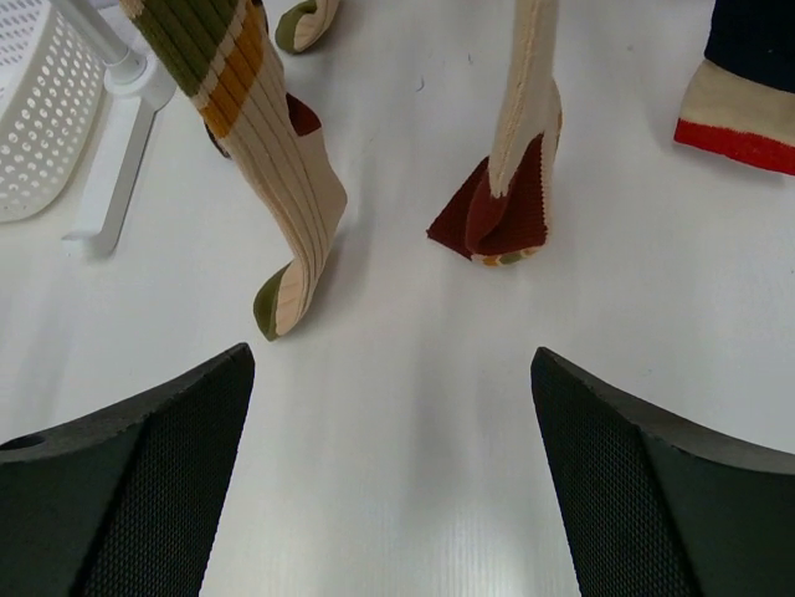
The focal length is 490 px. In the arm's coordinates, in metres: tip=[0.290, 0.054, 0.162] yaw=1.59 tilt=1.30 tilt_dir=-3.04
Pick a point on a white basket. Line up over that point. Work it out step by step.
White basket: pixel (51, 74)
Spot straight below the gripper: (469, 427)
Offset right in the picture ~ -0.324 m
Offset up in the picture ~ 0.292 m
Picture right, in the arm's axes = (cos(yaw), sin(yaw)) = (cos(1.59), sin(1.59)) = (-0.019, 1.000)
Picture up, in the arm's axes = (-sin(yaw), cos(yaw)) = (-1.000, -0.019)
Move = offset right * picture right + offset up * picture up = -0.324 * (-0.019, 1.000) + 0.292 * (-1.000, -0.019) = (-0.286, -0.330) m
New position = tip + move = (0.290, 0.054) + (-0.286, -0.330) = (0.004, -0.276) m
Distance to move = sqrt((-0.286)**2 + (-0.330)**2) = 0.437 m
Lined up before the move (within 0.02 m)? 0.437 >= 0.02, so no
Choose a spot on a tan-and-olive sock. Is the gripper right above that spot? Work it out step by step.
Tan-and-olive sock: pixel (211, 44)
Spot straight below the gripper: (469, 427)
Offset right in the picture ~ -0.061 m
Offset up in the picture ~ 0.116 m
Picture right, in the arm's axes = (cos(yaw), sin(yaw)) = (cos(1.59), sin(1.59)) = (-0.019, 1.000)
Picture up, in the arm's axes = (-sin(yaw), cos(yaw)) = (-1.000, -0.019)
Move = offset right * picture right + offset up * picture up = -0.061 * (-0.019, 1.000) + 0.116 * (-1.000, -0.019) = (-0.115, -0.063) m
New position = tip + move = (0.290, 0.054) + (-0.115, -0.063) = (0.175, -0.009) m
Distance to move = sqrt((-0.115)**2 + (-0.063)**2) = 0.131 m
Lined up (within 0.02 m)? 0.131 >= 0.02, so no
